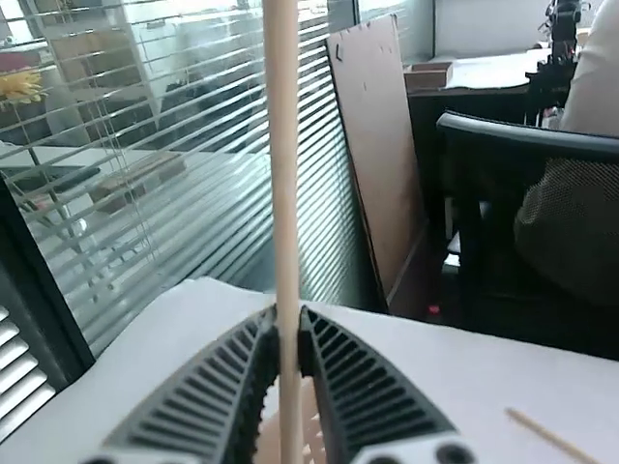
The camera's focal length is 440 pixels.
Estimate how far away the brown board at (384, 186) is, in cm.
124.5
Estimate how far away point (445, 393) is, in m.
0.380
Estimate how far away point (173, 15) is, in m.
0.615
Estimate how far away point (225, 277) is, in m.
0.736
